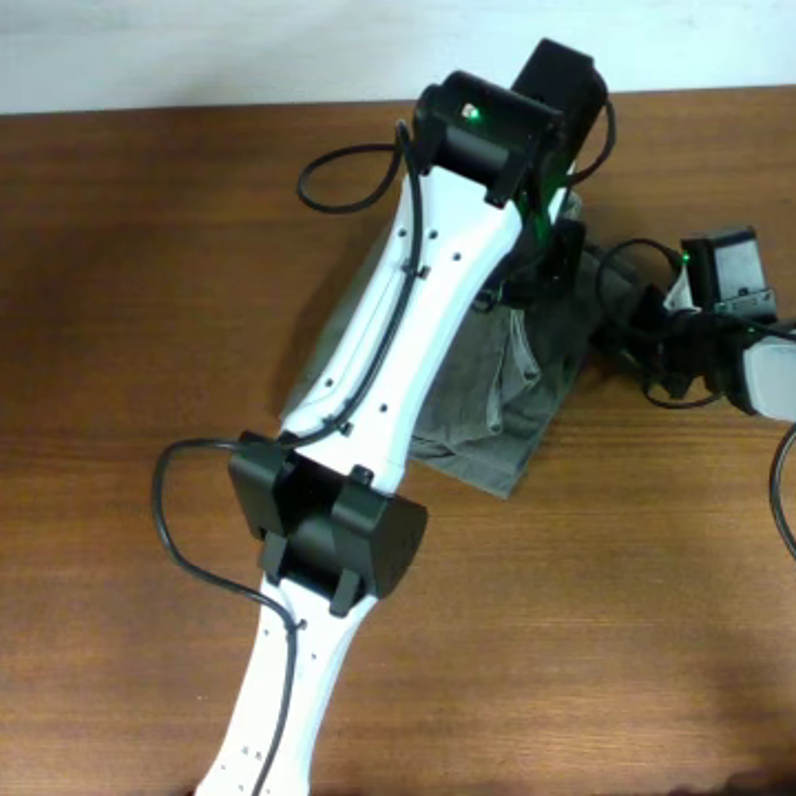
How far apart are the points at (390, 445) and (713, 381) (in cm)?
32.3
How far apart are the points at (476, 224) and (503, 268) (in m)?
0.15
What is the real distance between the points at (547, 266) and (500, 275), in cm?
4.0
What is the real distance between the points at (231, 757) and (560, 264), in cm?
40.2
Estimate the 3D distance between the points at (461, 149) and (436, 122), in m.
0.02
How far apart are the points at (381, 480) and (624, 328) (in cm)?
39.3
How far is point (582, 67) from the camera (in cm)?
63.2
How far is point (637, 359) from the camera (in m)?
0.90
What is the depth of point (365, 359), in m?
0.55
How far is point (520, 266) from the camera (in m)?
0.70
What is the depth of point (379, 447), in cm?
53.9
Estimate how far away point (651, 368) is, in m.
0.91
